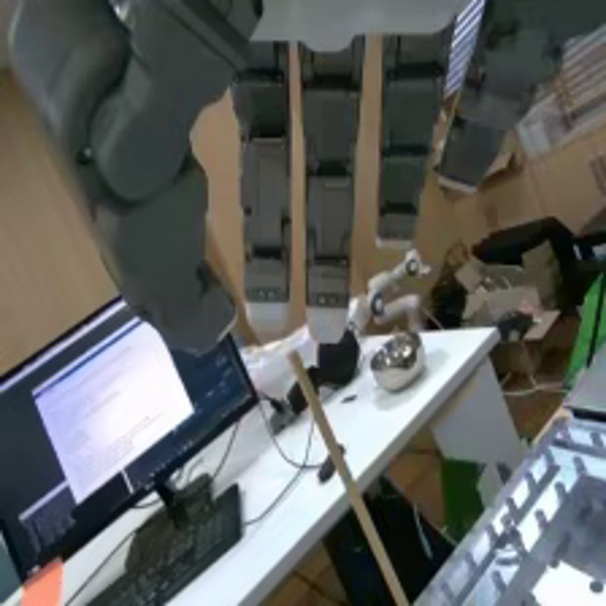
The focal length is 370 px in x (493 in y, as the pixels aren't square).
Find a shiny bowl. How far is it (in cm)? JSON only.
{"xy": [396, 361], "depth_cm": 72.3}
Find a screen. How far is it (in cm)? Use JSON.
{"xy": [109, 412], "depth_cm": 81.2}
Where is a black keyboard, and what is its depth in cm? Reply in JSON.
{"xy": [169, 553], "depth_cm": 68.9}
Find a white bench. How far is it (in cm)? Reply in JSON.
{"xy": [290, 507], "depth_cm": 60.9}
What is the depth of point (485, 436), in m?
0.694
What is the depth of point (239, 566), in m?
0.557
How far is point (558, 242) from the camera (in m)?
2.006
